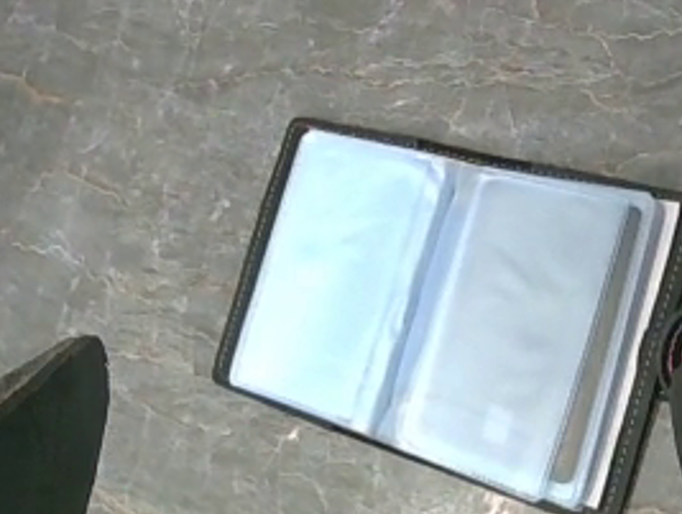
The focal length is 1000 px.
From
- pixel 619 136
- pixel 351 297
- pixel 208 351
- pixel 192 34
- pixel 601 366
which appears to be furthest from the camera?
pixel 192 34

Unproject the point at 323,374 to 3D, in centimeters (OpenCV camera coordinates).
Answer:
(-0.6, 4.0, 34.5)

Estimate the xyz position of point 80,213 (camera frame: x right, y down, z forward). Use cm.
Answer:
(-11.0, -1.9, 43.3)

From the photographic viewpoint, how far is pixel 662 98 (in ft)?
1.018

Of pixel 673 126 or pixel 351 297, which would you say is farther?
pixel 351 297

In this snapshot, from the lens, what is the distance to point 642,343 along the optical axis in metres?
0.291

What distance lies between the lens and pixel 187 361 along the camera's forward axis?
0.387 meters

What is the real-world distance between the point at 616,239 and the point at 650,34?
7.1cm

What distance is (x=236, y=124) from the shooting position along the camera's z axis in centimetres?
39.8

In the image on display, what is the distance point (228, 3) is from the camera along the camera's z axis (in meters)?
0.414

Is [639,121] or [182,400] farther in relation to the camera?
[182,400]

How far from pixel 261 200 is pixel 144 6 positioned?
0.387 ft

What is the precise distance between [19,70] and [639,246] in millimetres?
310

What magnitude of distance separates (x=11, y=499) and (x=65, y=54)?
0.374 meters

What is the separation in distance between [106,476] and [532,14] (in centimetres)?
23.7

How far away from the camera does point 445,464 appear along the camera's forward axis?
31.4cm

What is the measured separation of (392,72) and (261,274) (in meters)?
0.088

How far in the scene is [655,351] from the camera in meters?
0.290

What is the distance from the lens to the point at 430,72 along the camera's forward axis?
35.7cm

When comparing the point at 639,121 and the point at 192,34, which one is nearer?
the point at 639,121

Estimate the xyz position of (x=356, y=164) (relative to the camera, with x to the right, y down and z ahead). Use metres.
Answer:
(0.006, -0.033, 0.355)

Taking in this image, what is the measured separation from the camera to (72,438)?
137 mm

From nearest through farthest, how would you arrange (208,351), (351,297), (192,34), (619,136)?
(619,136)
(351,297)
(208,351)
(192,34)
